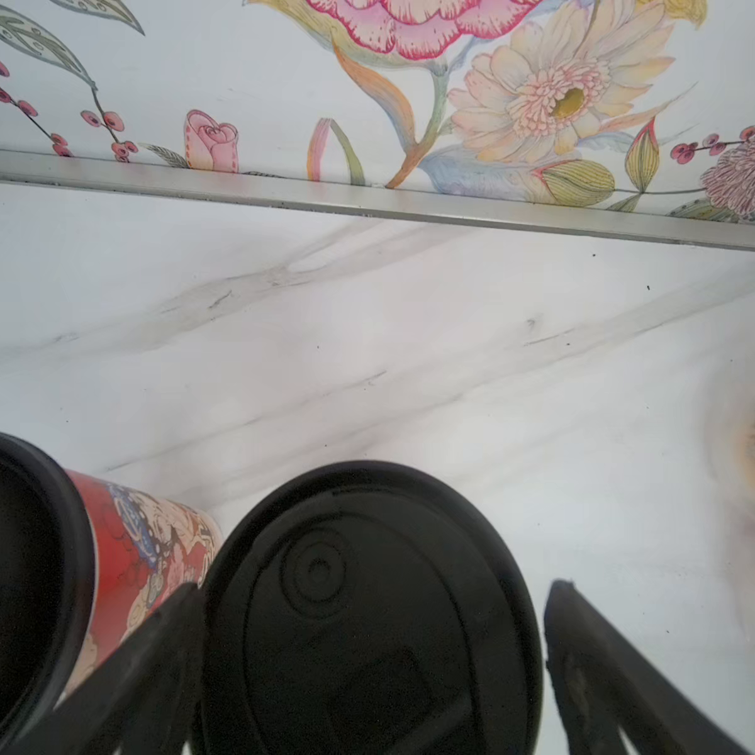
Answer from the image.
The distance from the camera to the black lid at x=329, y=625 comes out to 3.4 inches.
